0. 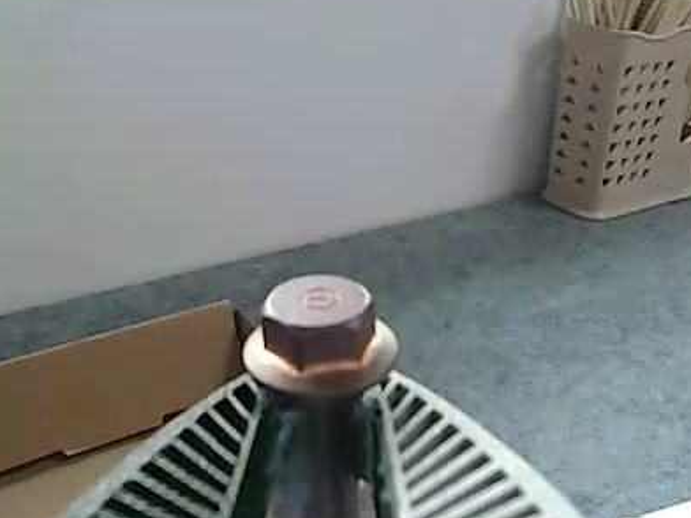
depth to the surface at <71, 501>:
365 millimeters
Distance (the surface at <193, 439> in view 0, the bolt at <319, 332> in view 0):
21 millimeters
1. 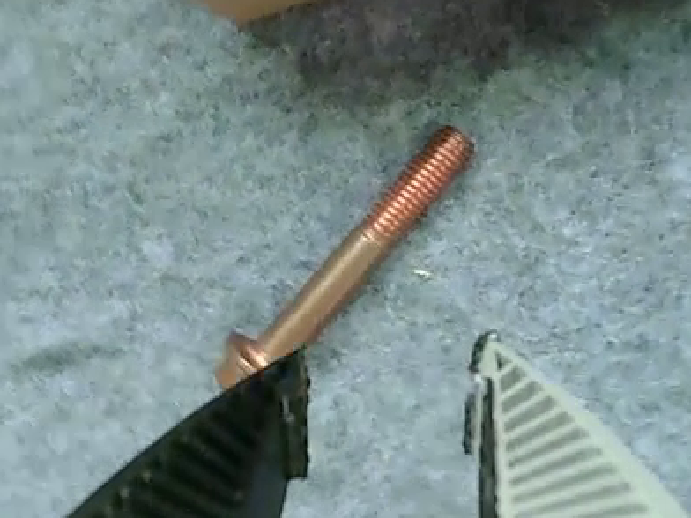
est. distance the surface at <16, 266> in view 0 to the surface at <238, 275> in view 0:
145 millimeters
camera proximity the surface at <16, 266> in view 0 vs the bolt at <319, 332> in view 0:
The bolt at <319, 332> in view 0
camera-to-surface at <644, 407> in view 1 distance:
183 millimeters
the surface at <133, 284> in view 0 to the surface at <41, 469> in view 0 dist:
186 millimeters
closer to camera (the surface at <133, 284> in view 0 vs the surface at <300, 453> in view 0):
The surface at <300, 453> in view 0
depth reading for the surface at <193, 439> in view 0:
103 millimeters
